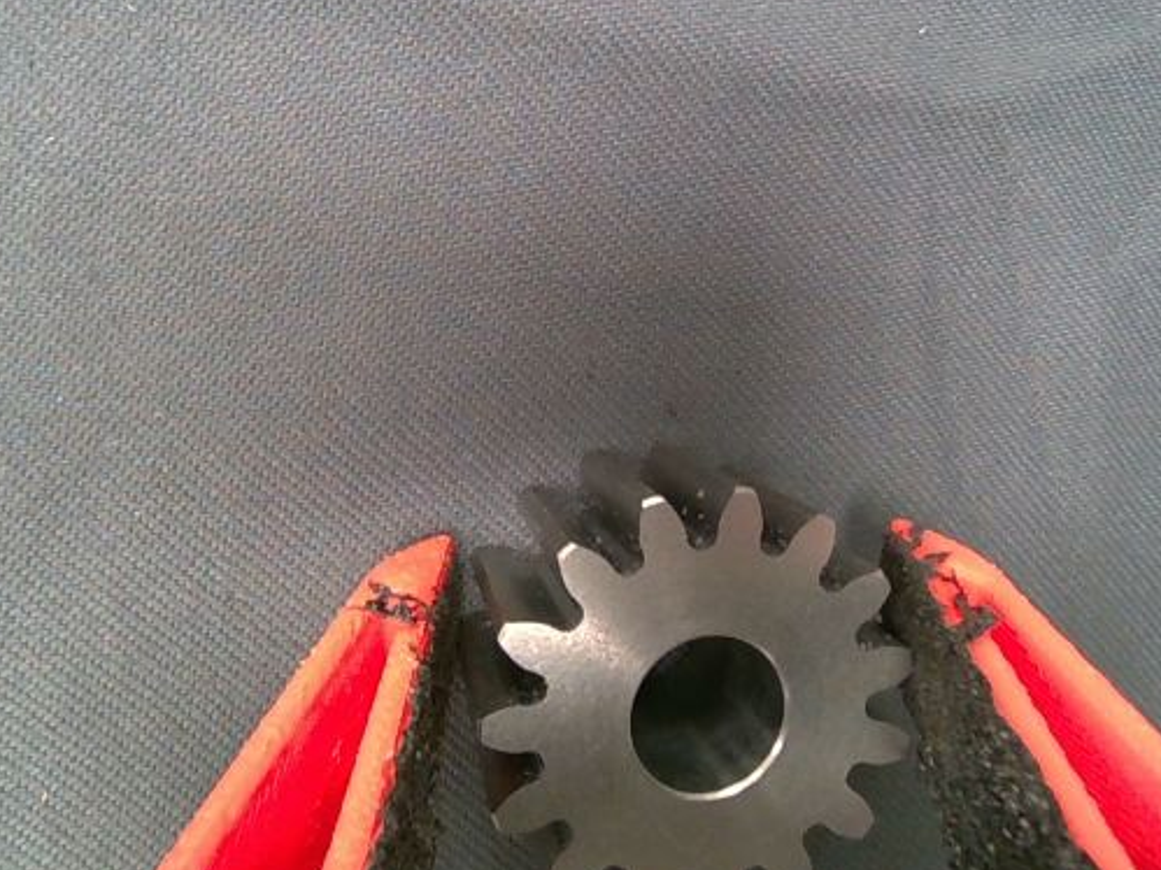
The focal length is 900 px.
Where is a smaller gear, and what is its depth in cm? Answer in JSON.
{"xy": [694, 708], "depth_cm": 8.8}
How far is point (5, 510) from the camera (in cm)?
8.9
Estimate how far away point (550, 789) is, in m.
0.078
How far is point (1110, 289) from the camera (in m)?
0.116
